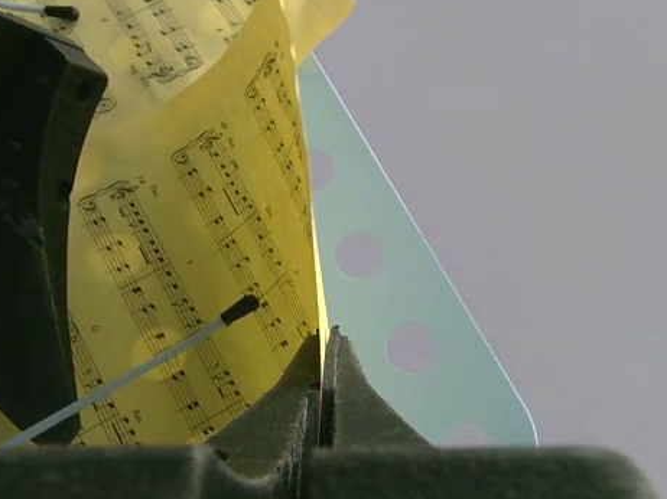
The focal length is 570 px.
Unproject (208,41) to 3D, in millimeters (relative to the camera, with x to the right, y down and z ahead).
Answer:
(-55, -92, 256)

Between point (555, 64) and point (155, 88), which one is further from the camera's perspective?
point (555, 64)

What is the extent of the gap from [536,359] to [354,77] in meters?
0.151

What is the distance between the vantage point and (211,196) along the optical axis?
23.3 centimetres

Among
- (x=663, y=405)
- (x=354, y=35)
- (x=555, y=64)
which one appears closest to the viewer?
(x=663, y=405)

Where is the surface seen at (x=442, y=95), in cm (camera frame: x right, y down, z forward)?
(5.2, -7.3, 27.2)

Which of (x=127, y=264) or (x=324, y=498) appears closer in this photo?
(x=324, y=498)

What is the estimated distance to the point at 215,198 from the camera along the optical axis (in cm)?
23.2

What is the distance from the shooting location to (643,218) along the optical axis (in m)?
0.274

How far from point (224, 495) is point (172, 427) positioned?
0.185 meters

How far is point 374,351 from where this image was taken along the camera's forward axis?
22.2 centimetres

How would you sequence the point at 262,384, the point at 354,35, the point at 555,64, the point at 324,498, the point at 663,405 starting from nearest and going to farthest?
the point at 324,498 → the point at 262,384 → the point at 663,405 → the point at 354,35 → the point at 555,64

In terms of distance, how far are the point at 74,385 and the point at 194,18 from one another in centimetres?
17.0

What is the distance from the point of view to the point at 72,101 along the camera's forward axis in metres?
0.178

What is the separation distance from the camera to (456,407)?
8.57 inches

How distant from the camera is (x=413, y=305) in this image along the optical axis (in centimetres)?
23.0

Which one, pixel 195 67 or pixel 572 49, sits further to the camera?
pixel 572 49

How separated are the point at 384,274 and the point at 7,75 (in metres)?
0.146

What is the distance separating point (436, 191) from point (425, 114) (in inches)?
1.56

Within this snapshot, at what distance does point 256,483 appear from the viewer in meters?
0.041

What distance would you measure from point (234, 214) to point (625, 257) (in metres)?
0.182

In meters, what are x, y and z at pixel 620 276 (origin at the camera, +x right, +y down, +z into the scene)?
(0.133, 0.012, 0.258)

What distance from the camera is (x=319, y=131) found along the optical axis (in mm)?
250
